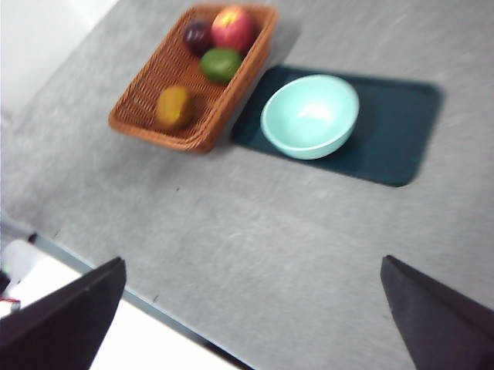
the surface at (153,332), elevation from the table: 0 millimetres.
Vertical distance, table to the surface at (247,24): 65 millimetres.
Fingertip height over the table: 285 millimetres.
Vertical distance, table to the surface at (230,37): 66 millimetres.
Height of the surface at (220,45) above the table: 56 millimetres.
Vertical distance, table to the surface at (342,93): 51 millimetres.
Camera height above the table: 402 millimetres.
